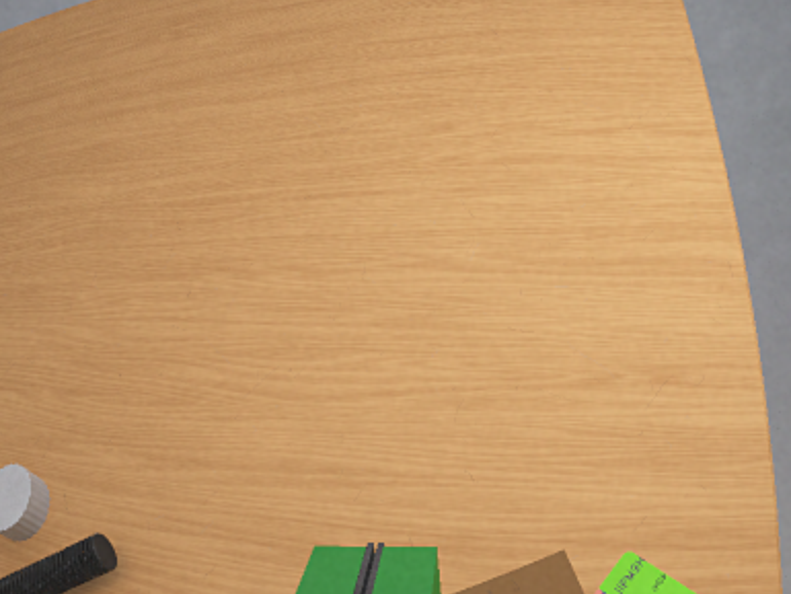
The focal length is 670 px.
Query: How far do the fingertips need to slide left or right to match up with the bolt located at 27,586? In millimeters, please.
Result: left: 198
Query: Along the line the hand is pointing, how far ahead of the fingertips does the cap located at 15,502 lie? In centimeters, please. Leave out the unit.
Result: 14.5
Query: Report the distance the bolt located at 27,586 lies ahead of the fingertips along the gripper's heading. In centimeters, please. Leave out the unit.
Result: 10.4
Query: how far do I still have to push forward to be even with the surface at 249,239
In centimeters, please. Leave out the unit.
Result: 28.6
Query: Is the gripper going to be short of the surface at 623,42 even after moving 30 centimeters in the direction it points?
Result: yes
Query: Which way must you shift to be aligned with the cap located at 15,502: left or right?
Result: left
